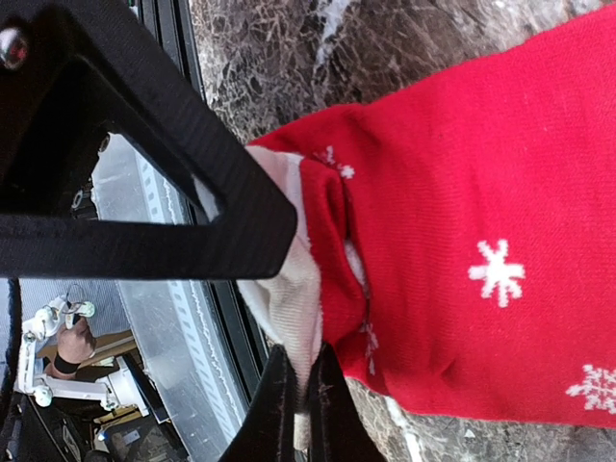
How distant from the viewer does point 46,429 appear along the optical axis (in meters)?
1.835

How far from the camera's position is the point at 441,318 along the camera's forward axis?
2.53 inches

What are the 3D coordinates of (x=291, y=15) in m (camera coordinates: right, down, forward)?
(-0.002, -0.067, 0.087)

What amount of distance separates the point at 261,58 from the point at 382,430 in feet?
0.455

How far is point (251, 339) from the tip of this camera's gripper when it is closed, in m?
0.091

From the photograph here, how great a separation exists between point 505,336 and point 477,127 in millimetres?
41

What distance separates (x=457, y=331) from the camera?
0.062 m

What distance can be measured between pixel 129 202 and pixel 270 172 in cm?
26.3

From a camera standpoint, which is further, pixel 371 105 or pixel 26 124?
pixel 371 105

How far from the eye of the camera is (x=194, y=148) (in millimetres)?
54

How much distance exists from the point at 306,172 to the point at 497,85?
0.158ft

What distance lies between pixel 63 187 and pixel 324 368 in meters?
0.085

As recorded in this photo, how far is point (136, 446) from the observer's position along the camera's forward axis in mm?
1317

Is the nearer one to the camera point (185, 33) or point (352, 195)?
point (352, 195)

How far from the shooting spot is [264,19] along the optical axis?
0.096m

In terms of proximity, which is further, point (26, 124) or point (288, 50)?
point (288, 50)

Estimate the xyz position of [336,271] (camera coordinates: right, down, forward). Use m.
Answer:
(0.009, 0.010, 0.080)

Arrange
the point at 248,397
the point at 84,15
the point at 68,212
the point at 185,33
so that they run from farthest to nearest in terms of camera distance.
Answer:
the point at 248,397 > the point at 185,33 > the point at 68,212 > the point at 84,15

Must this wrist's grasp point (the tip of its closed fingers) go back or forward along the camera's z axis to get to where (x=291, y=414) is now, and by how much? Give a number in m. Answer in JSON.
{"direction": "back", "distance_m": 0.027}

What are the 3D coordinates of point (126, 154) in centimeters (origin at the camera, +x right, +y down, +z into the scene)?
(-15.3, -6.9, 26.2)

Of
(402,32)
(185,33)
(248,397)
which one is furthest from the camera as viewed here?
(248,397)

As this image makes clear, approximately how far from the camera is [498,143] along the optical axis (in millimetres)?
50

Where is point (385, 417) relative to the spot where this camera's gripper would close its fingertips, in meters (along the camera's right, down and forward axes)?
(0.029, 0.034, 0.019)

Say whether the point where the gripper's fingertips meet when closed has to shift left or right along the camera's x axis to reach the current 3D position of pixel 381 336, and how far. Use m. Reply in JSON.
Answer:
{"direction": "right", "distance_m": 0.020}

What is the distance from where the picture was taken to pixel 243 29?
0.106m

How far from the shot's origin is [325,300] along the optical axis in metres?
0.081

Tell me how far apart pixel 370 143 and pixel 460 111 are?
0.076 ft
